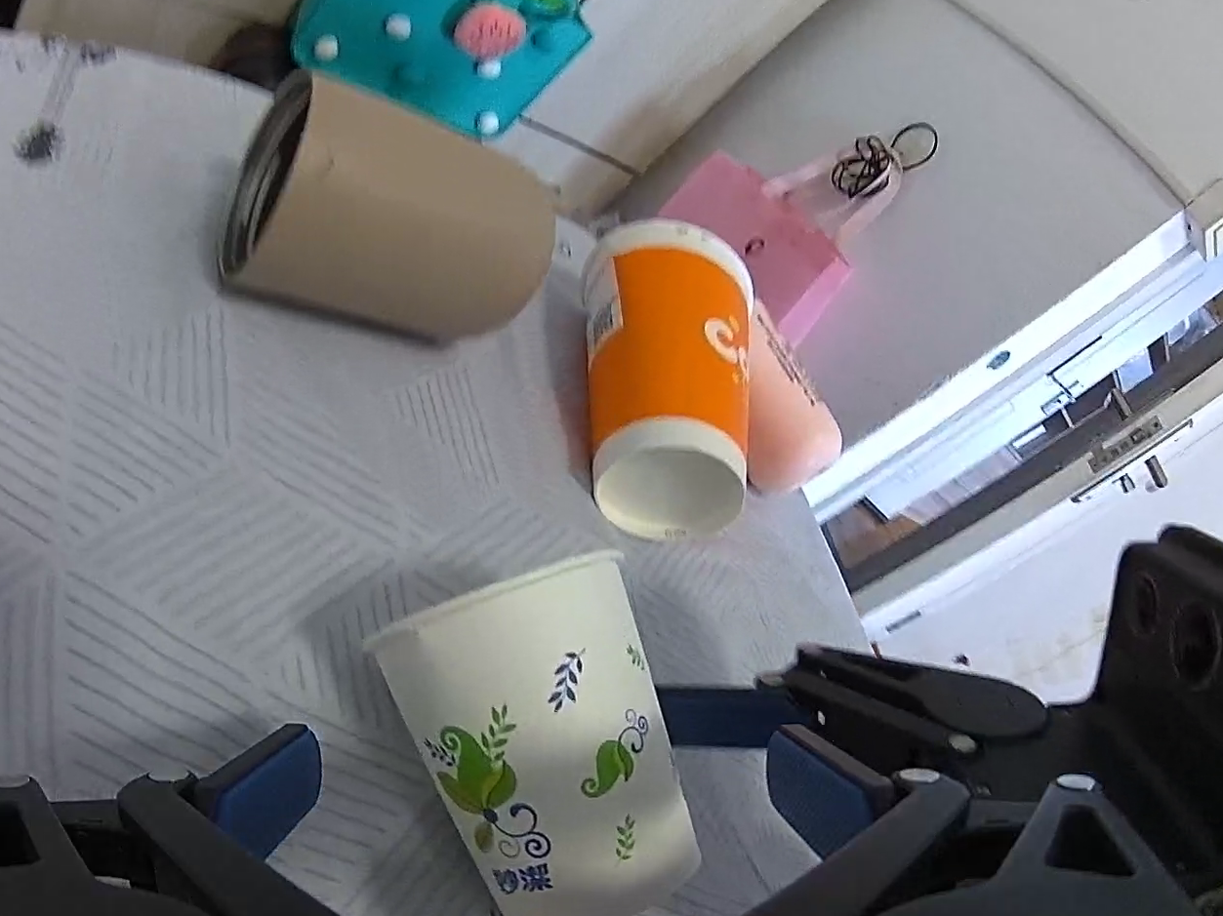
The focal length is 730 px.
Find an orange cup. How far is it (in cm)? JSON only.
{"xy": [666, 292], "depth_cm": 28.7}
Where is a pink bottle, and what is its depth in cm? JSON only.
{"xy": [796, 437], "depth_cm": 35.5}
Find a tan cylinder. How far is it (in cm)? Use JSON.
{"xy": [373, 213], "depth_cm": 19.1}
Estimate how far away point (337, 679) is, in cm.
17.8
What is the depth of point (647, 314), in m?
0.283
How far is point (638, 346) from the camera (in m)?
0.276
